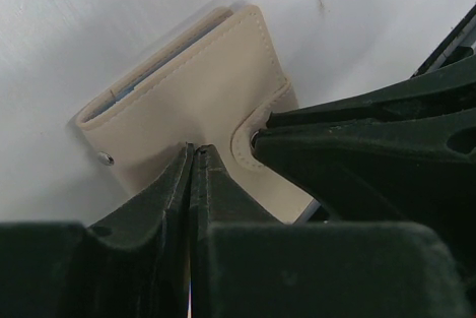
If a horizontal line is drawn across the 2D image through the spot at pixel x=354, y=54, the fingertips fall below it.
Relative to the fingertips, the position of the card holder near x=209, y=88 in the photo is higher.
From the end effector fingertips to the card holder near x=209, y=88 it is 1.0 inches.
